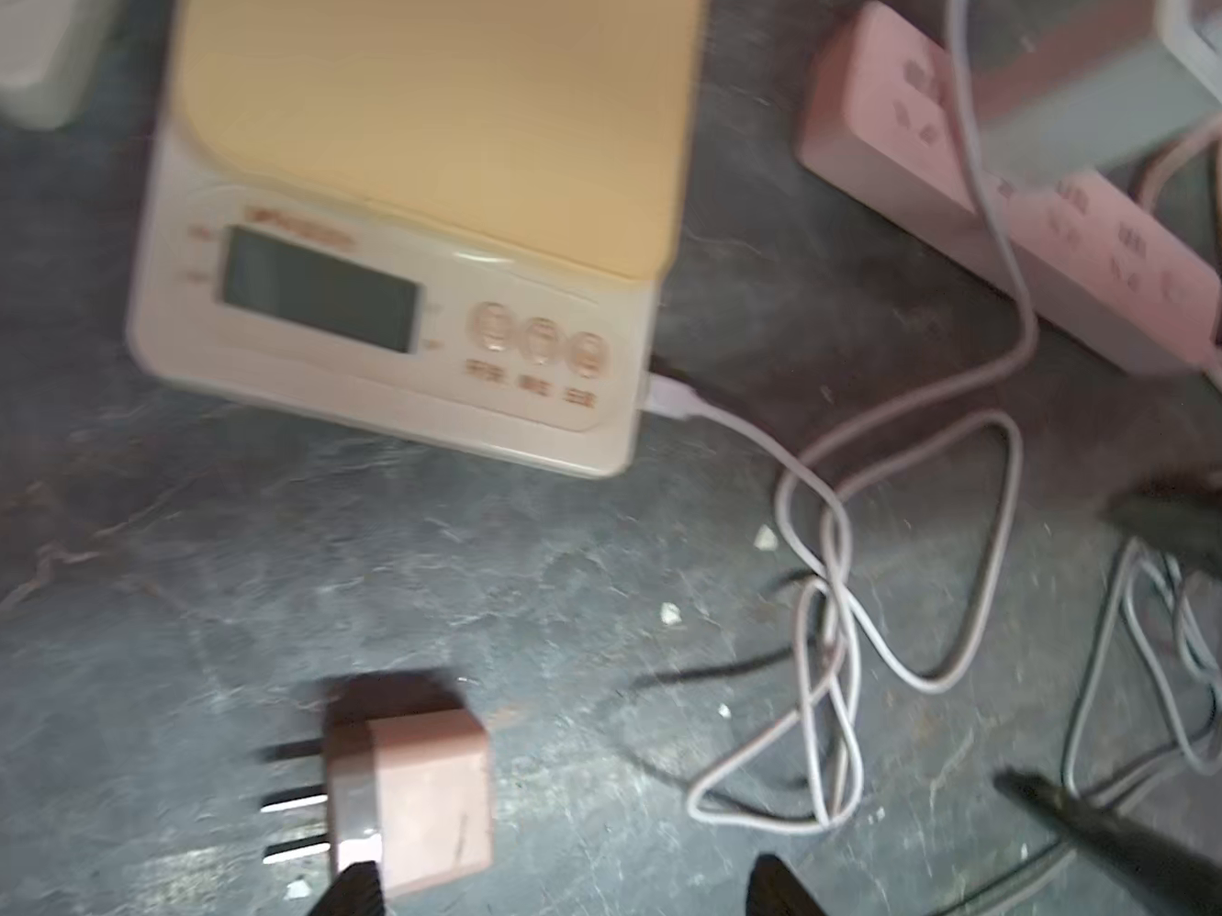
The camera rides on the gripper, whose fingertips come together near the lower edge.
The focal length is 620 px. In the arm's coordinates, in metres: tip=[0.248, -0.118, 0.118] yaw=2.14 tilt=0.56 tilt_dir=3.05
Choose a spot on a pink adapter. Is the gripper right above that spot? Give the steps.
Pink adapter: pixel (419, 804)
Spot straight below the gripper: (448, 711)
Gap right in the image ~ -0.011 m
Gap up in the image ~ -0.020 m
Image right, in the arm's axes = (cos(yaw), sin(yaw)) = (cos(2.14), sin(2.14)) = (-0.539, 0.842)
Image up, in the arm's axes = (-sin(yaw), cos(yaw)) = (-0.842, -0.539)
Move = gap right * image right + gap up * image up = -0.011 * (-0.539, 0.842) + (-0.020) * (-0.842, -0.539) = (0.023, 0.002) m
Goal = tip + move = (0.248, -0.118) + (0.023, 0.002) = (0.271, -0.116) m
Length of the move = sqrt(0.023**2 + 0.002**2) = 0.023 m
Lined up (within 0.02 m)? 0.023 >= 0.02, so no
